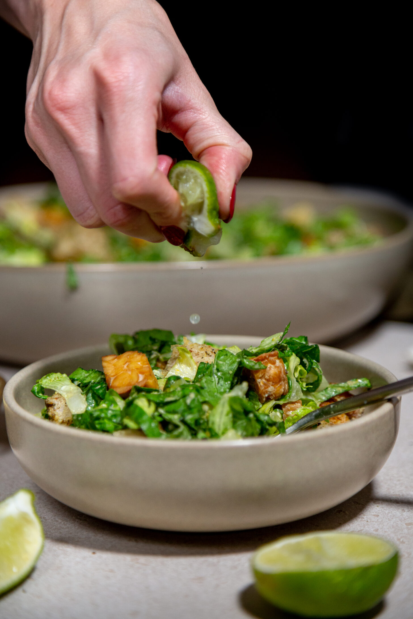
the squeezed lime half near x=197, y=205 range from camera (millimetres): 379
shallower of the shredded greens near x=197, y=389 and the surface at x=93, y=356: shredded greens near x=197, y=389
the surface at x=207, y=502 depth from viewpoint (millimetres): 340
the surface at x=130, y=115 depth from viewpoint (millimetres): 349
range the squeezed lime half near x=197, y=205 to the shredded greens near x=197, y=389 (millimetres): 78
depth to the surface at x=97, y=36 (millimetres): 367
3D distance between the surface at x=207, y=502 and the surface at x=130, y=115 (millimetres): 150
